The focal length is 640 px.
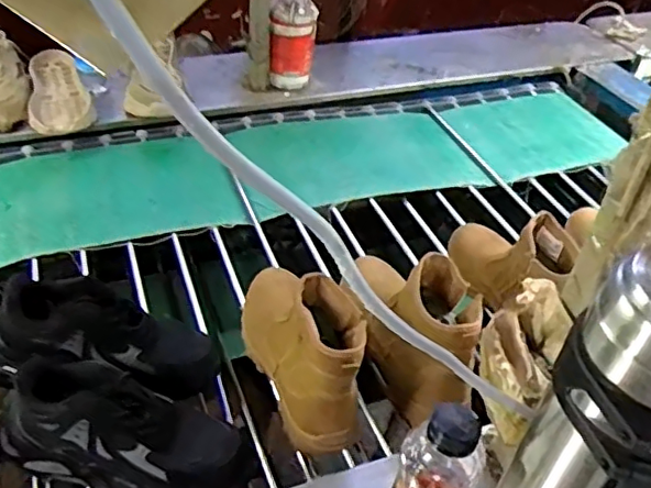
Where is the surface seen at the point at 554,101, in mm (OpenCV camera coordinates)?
(509, -316, 1438)

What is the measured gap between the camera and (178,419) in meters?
0.67

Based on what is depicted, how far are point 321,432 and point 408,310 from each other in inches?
6.71

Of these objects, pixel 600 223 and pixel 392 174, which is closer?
pixel 600 223

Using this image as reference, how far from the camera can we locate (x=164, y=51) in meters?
1.15

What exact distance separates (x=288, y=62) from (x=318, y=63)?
0.533 feet

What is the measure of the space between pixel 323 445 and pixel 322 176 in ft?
1.75

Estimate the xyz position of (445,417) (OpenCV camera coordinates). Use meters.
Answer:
(0.092, 0.133, 0.490)

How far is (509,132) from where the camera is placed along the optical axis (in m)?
1.36

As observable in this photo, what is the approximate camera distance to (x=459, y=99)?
142.0 centimetres

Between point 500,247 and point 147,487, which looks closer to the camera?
point 147,487

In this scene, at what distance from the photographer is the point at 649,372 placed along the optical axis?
39.2 cm

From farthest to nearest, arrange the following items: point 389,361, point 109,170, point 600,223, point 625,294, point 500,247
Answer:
1. point 109,170
2. point 500,247
3. point 389,361
4. point 600,223
5. point 625,294

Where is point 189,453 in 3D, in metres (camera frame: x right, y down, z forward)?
(-0.136, 0.210, 0.636)

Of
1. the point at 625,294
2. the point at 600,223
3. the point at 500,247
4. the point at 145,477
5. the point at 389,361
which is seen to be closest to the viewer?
the point at 625,294

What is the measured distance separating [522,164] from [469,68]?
0.33m

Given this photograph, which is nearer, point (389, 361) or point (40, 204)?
point (389, 361)

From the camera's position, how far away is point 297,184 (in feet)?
3.53

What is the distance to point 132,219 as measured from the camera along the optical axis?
1033 millimetres

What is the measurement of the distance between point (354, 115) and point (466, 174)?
0.26m

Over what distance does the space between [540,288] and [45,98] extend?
879 mm

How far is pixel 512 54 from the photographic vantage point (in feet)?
5.07

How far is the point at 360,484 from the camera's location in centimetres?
67.9
